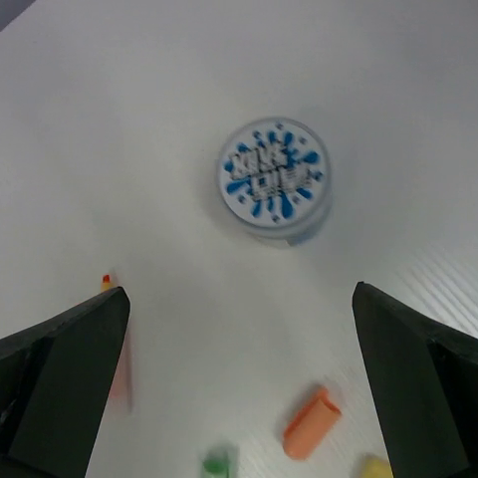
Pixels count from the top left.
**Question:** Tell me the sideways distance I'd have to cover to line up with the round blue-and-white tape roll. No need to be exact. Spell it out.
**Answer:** Right: seventeen millimetres.

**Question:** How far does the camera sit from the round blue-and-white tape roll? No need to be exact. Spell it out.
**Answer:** Two hundred nine millimetres.

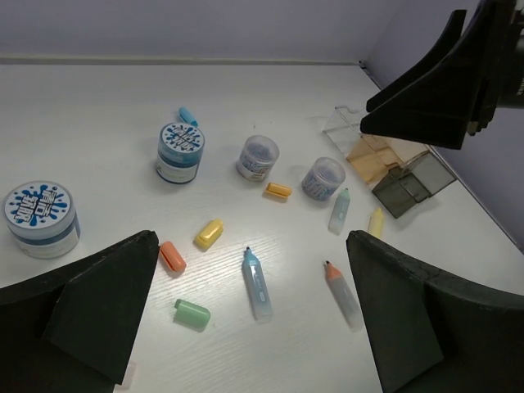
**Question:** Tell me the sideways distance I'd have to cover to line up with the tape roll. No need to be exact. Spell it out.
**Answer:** Left: one hundred nine millimetres.

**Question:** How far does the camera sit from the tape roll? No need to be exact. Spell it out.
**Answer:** Four hundred thirty-six millimetres.

